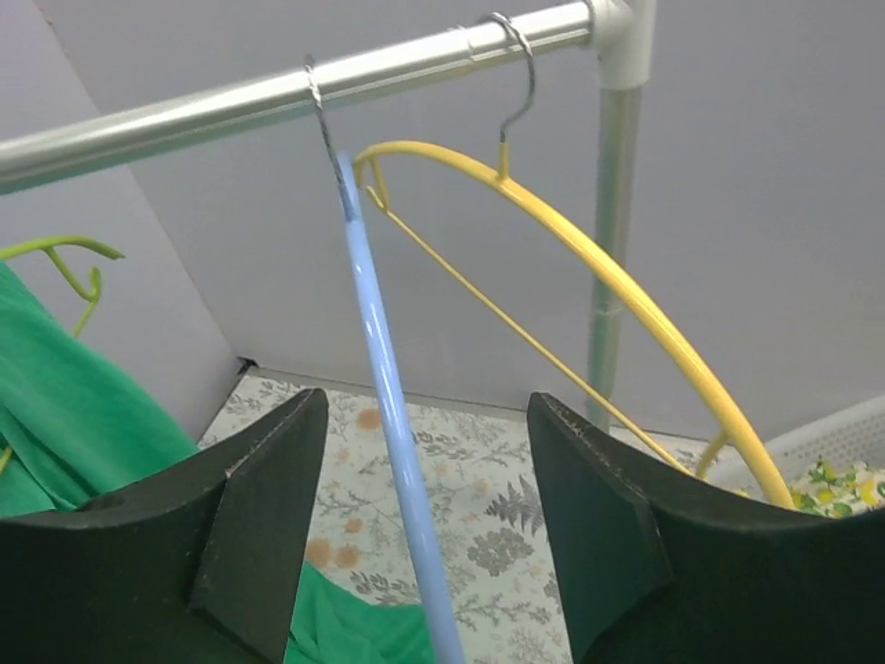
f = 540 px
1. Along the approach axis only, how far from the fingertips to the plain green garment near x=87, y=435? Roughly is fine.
11 centimetres.
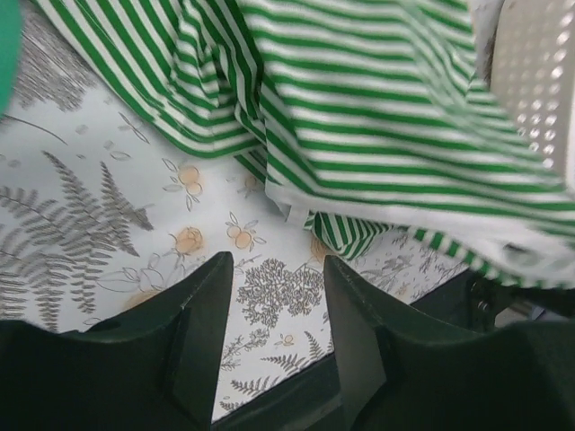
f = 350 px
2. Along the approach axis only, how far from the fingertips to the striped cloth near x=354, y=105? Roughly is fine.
7 centimetres.
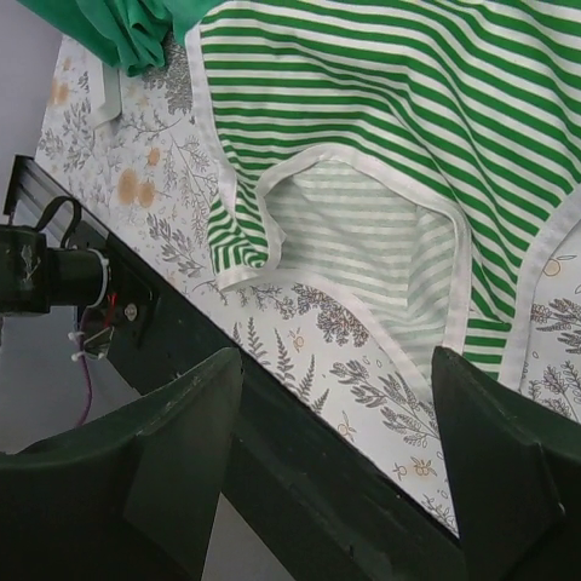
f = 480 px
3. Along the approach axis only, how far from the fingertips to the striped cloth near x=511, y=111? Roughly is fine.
15 centimetres.
